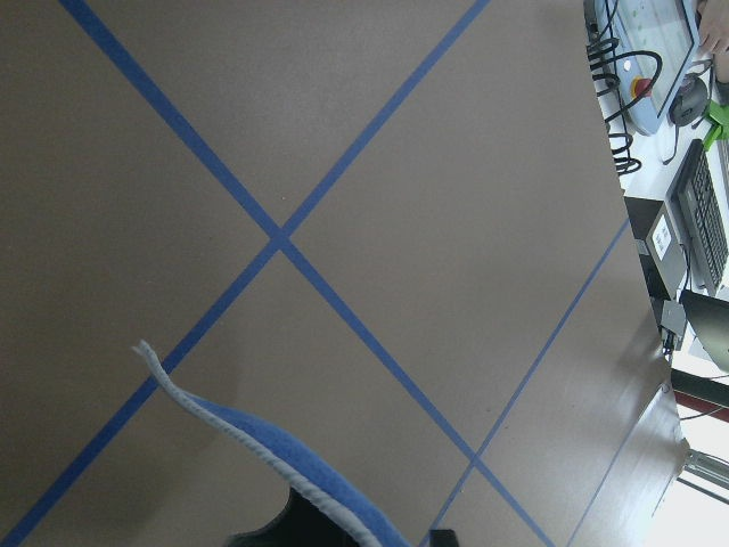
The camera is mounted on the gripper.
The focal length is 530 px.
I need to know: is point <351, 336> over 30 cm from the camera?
Yes
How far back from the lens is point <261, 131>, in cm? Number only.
35.4
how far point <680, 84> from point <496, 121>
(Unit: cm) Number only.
64.6
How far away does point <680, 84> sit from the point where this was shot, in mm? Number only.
943
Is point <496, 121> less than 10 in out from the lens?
No
